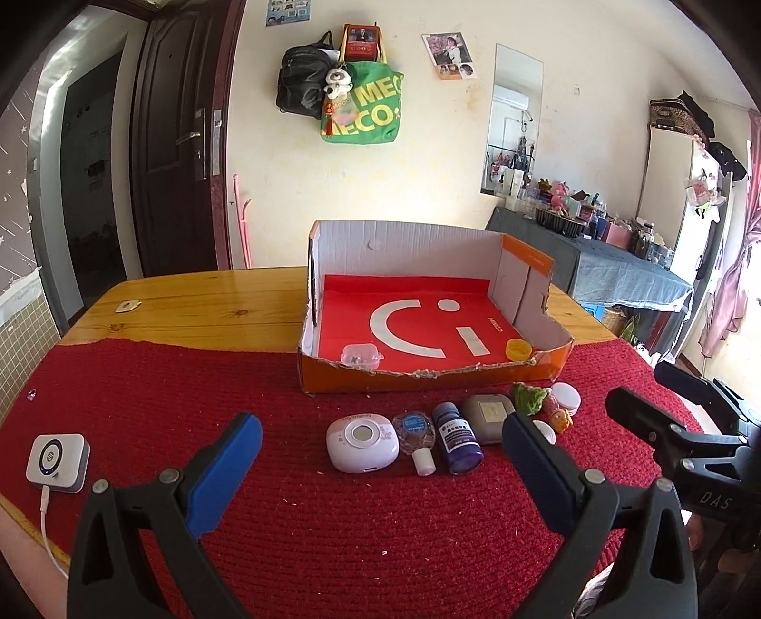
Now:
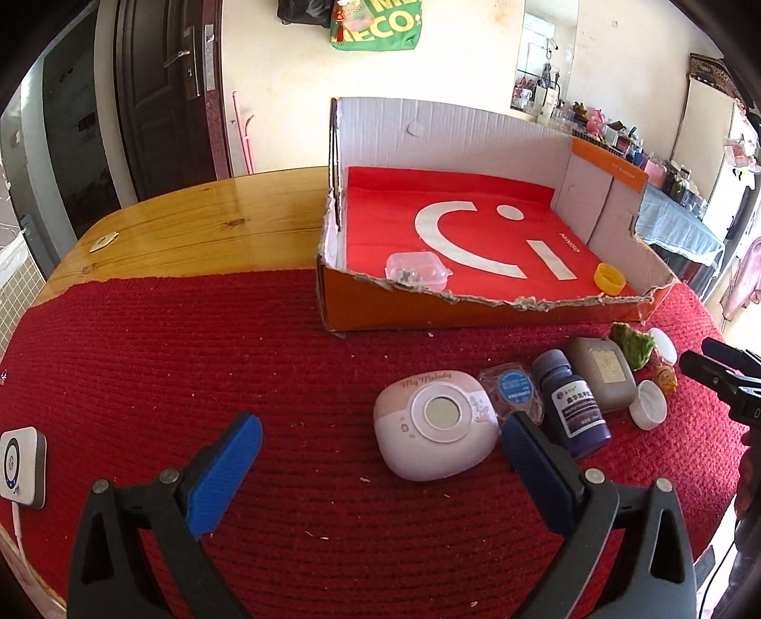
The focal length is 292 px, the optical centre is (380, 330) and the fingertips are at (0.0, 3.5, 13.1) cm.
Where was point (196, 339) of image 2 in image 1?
[219, 392]
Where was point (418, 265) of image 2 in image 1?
[363, 353]
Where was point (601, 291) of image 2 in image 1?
[507, 360]
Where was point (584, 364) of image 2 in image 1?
[473, 410]
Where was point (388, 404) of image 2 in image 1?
[333, 429]
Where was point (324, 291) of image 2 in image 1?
[302, 368]
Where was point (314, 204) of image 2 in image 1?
[299, 302]
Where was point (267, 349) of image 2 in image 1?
[266, 401]
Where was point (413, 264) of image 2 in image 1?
[359, 352]
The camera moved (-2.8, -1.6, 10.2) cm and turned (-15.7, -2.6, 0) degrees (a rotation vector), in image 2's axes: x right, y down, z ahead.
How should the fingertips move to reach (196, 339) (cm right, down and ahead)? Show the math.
Match in image 1: (219, 392)
Lens distortion: too large to triangulate
Depth by eye ~ 15.8 cm
Right of the camera ~ -11.6 cm
Down from the camera ~ 0.6 cm
From the fingertips = (right, down, depth) - fingertips = (-11.6, 0.6, 15.8) - (0.0, 3.5, 13.1) = (-11.6, -2.9, 2.7) cm
Between the fingers? no
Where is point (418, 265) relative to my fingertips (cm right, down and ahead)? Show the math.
Match in image 1: (363, 353)
Lens distortion: small
Corrected for the turn = (363, 353) rotated by (15.7, 2.6, 0) degrees = (376, 272)
Shift in x = 376 - 418 = -42 px
Pixels from centre = 376 - 380 = -4 px
Depth = (focal length * move right - pixels from centre * move ahead) / shift = (292 * (-2.8) - (-4) * 10.2) / (-42) = (-817.6 - (-40.8)) / (-42) = -776.8 / (-42) = 18.5 cm
Right of the camera = (x - centre x) * depth / focal length = (418 - 380) * 18.5 / 292 = 2.4 cm
Down from the camera = (y - centre y) * depth / focal length = (265 - 330) * 18.5 / 292 = -4.1 cm
From the fingertips = (right, down, depth) - fingertips = (2.4, -4.1, 18.5) - (0.0, 3.5, 13.1) = (2.4, -7.6, 5.4) cm
Between the fingers? no
